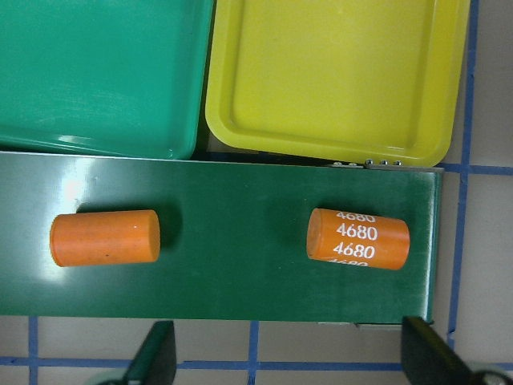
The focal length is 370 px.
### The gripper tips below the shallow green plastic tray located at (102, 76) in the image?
yes

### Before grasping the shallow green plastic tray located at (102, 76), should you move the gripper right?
no

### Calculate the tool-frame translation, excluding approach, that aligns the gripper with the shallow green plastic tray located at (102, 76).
17.9 centimetres to the left, 15.4 centimetres up

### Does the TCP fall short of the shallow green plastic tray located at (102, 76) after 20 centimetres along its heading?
yes

